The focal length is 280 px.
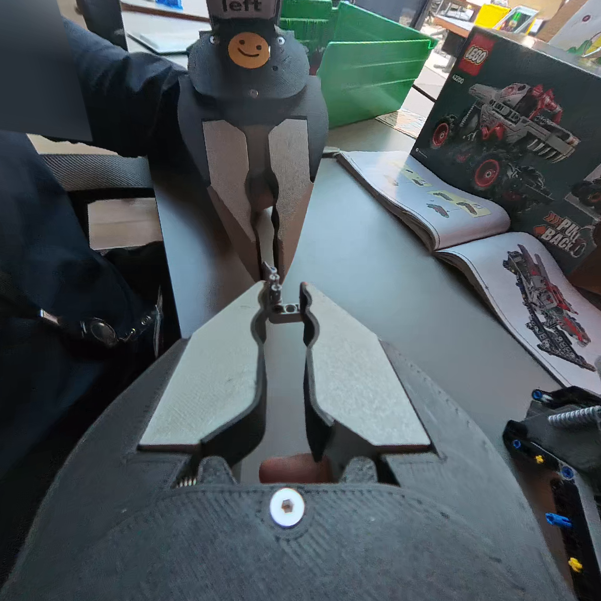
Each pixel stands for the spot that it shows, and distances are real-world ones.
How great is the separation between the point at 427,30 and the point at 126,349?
564.5 cm

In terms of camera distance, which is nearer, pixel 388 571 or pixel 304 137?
pixel 388 571

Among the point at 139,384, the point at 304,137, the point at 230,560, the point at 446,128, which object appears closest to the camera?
the point at 230,560

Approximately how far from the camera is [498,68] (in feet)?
1.069

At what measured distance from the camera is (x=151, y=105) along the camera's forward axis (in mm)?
267

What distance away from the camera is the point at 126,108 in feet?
0.877

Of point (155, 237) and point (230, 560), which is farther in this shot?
point (155, 237)

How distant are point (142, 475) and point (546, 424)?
0.217 meters

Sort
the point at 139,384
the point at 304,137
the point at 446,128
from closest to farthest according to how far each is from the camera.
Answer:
the point at 139,384 < the point at 304,137 < the point at 446,128

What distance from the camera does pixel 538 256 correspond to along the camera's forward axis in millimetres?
315

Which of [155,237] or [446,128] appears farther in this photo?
[155,237]

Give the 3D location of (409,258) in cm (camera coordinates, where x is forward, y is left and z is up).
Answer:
(29.0, -10.6, 4.0)

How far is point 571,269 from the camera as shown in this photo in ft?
1.011

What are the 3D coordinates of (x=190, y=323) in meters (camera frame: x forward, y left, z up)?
(0.193, 0.078, -0.017)

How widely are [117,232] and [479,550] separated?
4.961 feet

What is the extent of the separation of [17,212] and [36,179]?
1.88 inches

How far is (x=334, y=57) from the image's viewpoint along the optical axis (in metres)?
0.348

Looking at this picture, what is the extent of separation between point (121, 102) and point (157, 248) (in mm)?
217

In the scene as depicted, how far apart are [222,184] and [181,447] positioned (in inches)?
5.88

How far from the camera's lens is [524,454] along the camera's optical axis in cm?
17.3

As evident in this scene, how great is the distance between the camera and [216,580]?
39mm

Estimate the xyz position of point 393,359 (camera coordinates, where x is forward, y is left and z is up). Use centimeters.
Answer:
(8.9, -2.8, -1.9)

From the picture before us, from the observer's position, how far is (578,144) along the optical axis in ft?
0.942
